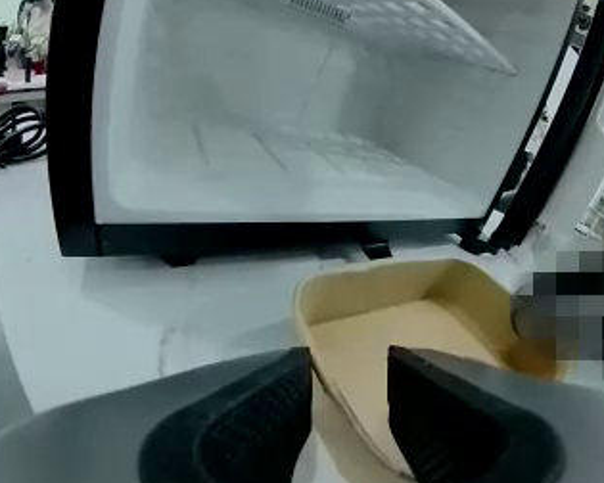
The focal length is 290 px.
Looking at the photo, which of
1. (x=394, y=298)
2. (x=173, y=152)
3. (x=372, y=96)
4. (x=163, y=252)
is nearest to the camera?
(x=163, y=252)

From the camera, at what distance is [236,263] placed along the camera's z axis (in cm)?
21.7

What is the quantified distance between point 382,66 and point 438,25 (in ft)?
0.523

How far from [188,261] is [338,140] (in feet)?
0.859

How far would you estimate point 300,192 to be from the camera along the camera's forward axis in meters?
0.211

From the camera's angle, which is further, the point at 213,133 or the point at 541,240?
the point at 541,240

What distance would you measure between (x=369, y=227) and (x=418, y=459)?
0.549 ft

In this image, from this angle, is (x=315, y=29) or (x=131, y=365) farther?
(x=315, y=29)

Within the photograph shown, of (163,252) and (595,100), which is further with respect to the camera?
(595,100)

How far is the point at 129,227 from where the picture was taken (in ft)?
0.479

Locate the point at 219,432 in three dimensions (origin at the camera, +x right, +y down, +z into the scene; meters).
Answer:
(-0.020, 0.044, 0.062)

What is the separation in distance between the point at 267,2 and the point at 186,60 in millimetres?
110

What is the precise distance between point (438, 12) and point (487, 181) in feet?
0.692

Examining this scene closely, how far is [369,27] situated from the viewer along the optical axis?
31.1 centimetres

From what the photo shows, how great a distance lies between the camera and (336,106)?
0.372 m

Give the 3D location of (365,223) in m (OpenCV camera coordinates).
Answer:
(0.049, -0.014, 0.219)

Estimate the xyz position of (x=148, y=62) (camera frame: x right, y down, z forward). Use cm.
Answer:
(-16.2, -17.6, 24.9)

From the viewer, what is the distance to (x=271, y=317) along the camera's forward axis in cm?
19.0

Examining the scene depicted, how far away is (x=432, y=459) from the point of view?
0.075 meters

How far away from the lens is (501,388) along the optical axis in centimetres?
6.1

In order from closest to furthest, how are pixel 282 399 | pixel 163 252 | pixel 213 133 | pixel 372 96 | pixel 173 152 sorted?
pixel 282 399, pixel 163 252, pixel 173 152, pixel 213 133, pixel 372 96

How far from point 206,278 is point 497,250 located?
343 mm

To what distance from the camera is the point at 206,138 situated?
25.2cm
